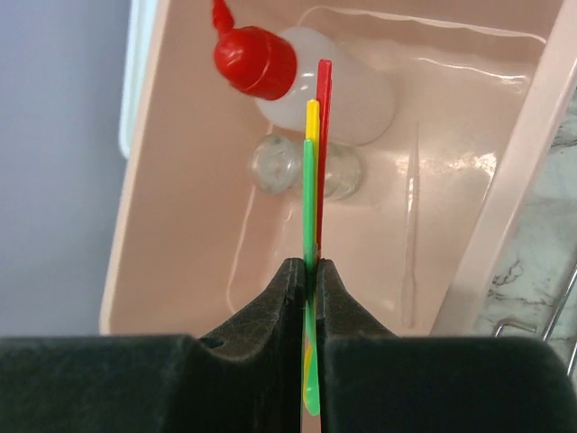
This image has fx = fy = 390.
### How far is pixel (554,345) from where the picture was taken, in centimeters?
23.4 centimeters

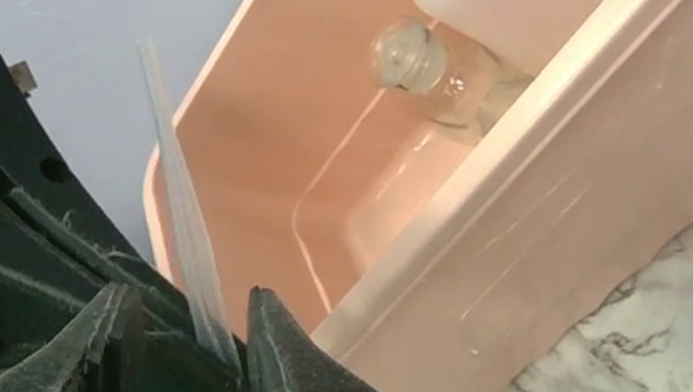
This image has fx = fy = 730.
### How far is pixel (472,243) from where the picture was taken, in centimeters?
25.7 centimeters

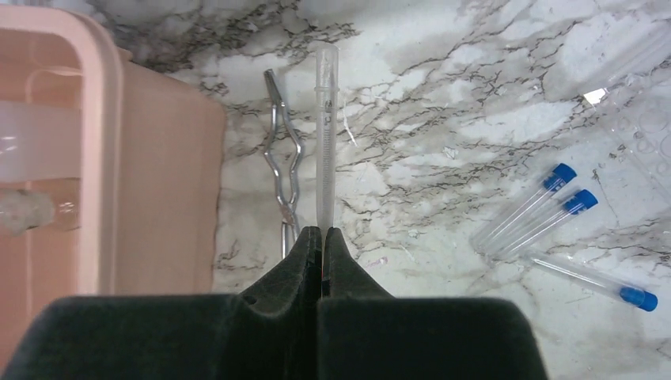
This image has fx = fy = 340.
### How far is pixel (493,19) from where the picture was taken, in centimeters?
24.2 centimeters

